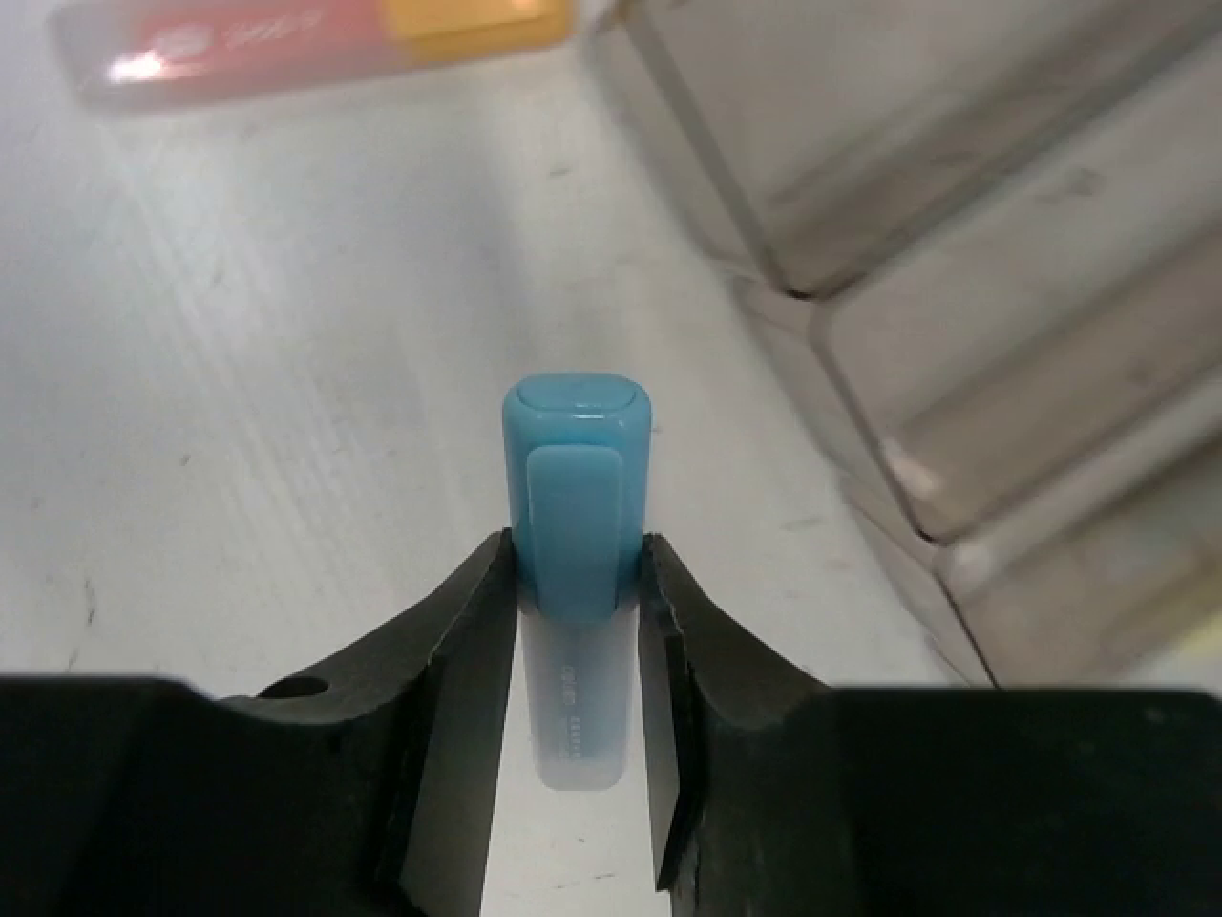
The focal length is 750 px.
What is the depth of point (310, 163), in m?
0.20
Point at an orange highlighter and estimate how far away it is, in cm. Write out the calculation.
Pixel: (138, 48)
Opposite edges: (62, 51), (516, 51)
Apparent size = 516 − 62 = 454 px
Real size ≈ 11.1 cm
Depth = focal length × real size / apparent size = 750 × 11.1 / 454 = 18.3 cm
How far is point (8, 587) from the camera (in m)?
0.22
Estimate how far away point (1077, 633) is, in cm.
29.2
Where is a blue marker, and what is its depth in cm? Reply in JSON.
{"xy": [575, 425], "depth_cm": 12.7}
